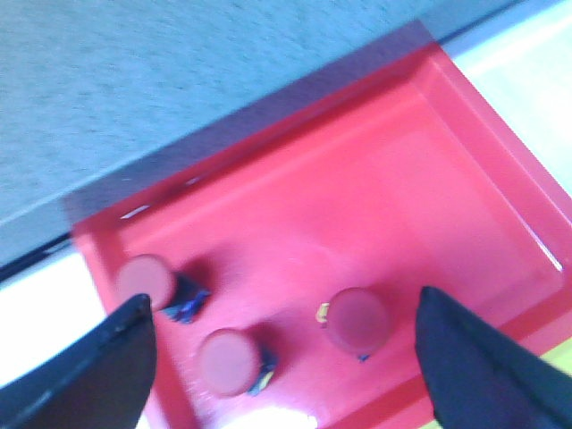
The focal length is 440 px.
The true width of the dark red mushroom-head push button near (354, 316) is four centimetres.
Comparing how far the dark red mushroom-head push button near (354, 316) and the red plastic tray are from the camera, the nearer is the dark red mushroom-head push button.
